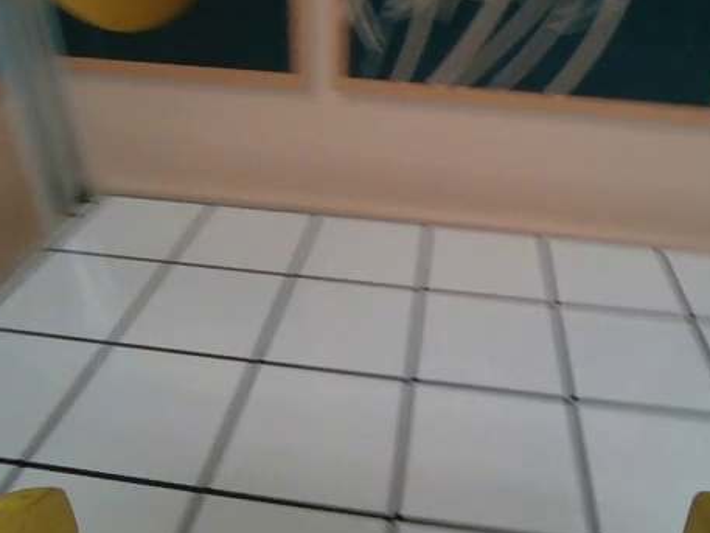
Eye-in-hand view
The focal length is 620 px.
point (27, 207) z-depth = 58.6 cm
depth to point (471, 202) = 57.4 cm
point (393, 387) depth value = 37.7 cm
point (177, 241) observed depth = 51.8 cm
